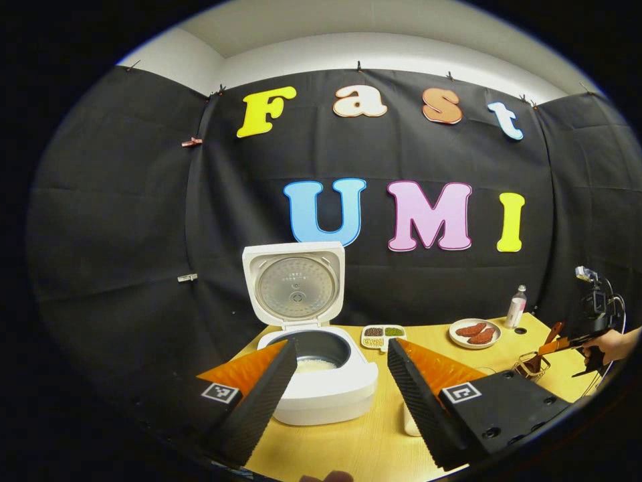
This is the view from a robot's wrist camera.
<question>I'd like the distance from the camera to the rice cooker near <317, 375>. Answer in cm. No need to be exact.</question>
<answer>Approximately 30 centimetres.</answer>
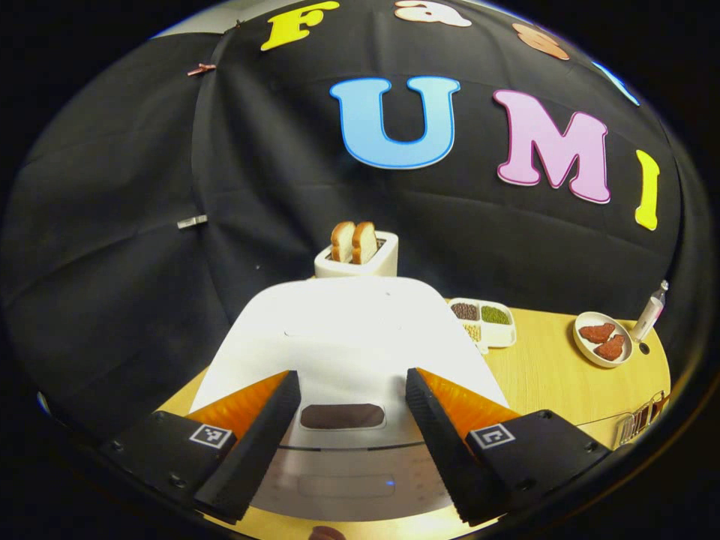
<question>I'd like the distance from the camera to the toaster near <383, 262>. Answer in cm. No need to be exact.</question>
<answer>Approximately 43 centimetres.</answer>
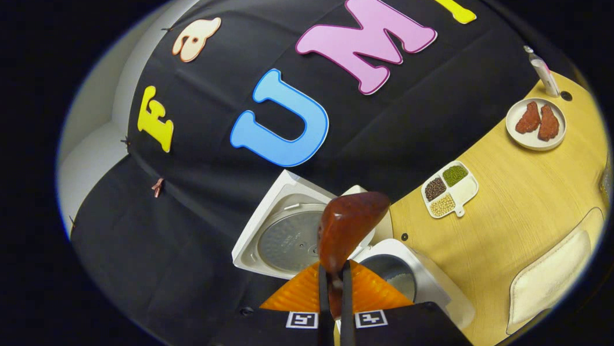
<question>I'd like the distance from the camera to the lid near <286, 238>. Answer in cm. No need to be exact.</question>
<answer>Approximately 30 centimetres.</answer>
